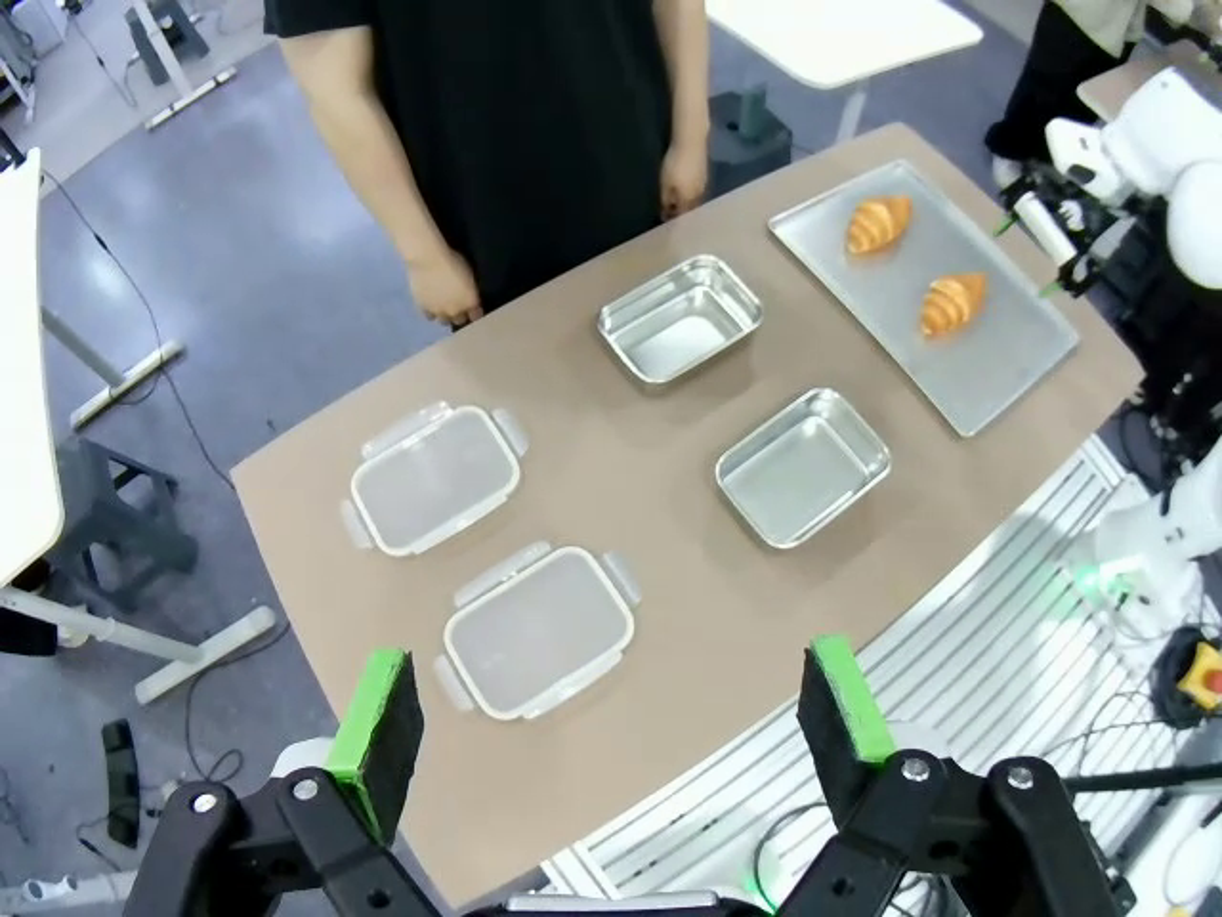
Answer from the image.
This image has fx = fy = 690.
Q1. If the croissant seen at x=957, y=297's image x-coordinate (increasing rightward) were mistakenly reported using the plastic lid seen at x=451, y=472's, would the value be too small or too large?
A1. too small

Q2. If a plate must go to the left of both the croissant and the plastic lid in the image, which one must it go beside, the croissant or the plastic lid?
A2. the plastic lid

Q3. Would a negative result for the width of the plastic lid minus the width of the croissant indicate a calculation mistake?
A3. yes

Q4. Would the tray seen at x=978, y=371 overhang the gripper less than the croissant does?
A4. no

